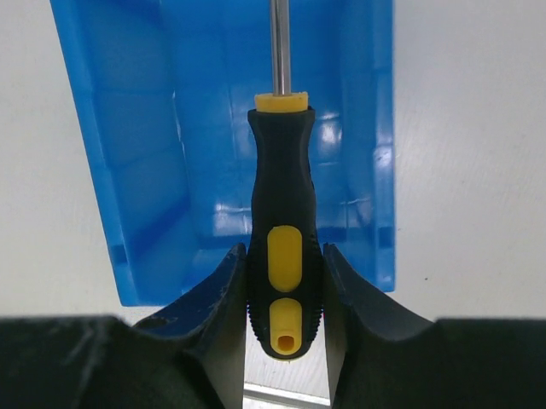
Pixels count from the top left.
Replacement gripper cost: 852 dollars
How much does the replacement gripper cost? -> 852 dollars
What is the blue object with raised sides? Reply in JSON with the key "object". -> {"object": "plastic bin"}
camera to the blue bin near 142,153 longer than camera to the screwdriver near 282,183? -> yes
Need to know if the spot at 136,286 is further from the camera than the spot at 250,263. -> yes
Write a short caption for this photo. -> A gripper holds a tool by its handle over a pale surface.
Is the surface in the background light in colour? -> Yes, the surface in the background is light in colour.
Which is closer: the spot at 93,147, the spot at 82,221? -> spot at 93,147
